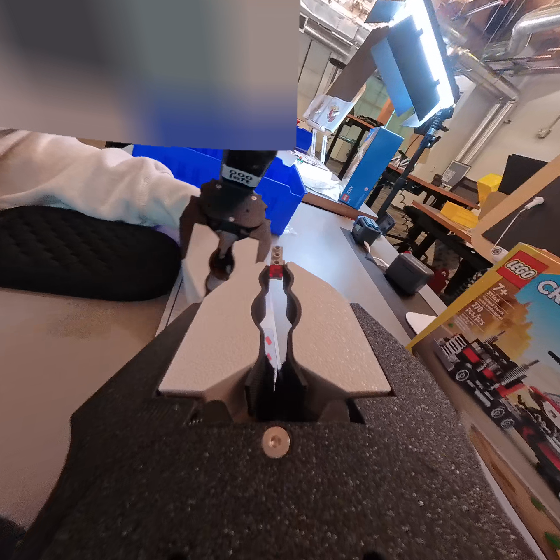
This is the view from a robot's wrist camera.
<question>The black cushion @ (75, 251) or the spot at pixel (74, 334): which one is farther away from the camera? Return JSON.</question>
<answer>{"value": "black cushion @ (75, 251)"}</answer>
<question>The small red brick @ (275, 271) or the spot at pixel (499, 248): which one is farther away from the camera? Return JSON.</question>
<answer>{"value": "spot at pixel (499, 248)"}</answer>
<question>The spot at pixel (477, 12) or the spot at pixel (498, 407): which one is farther away from the camera? Return JSON.</question>
<answer>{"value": "spot at pixel (477, 12)"}</answer>
<question>The spot at pixel (493, 395) or the spot at pixel (536, 76): which one is farther away from the camera? Return JSON.</question>
<answer>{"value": "spot at pixel (536, 76)"}</answer>
<question>Depth reading at the spot at pixel (127, 353) in centimetres? Return JSON.</question>
<answer>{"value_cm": 20.3}</answer>
